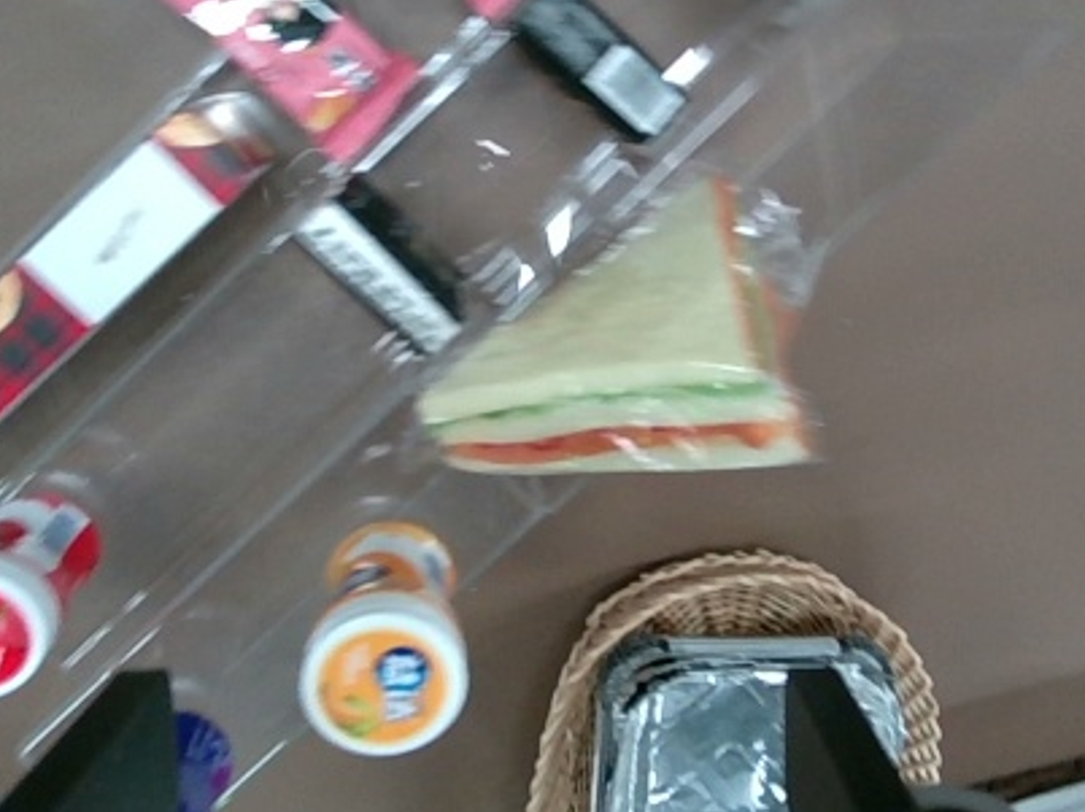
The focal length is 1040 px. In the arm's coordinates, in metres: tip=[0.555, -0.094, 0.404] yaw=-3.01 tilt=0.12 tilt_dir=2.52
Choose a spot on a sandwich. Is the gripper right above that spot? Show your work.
Sandwich: pixel (627, 370)
Where the gripper would land: (472, 306)
Error right in the picture ≈ 0.049 m
Error up in the picture ≈ -0.003 m
Picture right, in the arm's axes = (cos(yaw), sin(yaw)) = (cos(-3.01), sin(-3.01)) = (-0.991, -0.131)
Picture up, in the arm's axes = (-sin(yaw), cos(yaw)) = (0.131, -0.991)
Move = error right · picture right + error up · picture up = 0.049 · (-0.991, -0.131) + (-0.003) · (0.131, -0.991) = (-0.049, -0.003) m
Goal = tip + move = (0.555, -0.094) + (-0.049, -0.003) = (0.506, -0.097) m
Length of the move = √((-0.049)² + (-0.003)²) = 0.049 m
Lined up (within 0.02 m)? 0.049 ≥ 0.02, so no
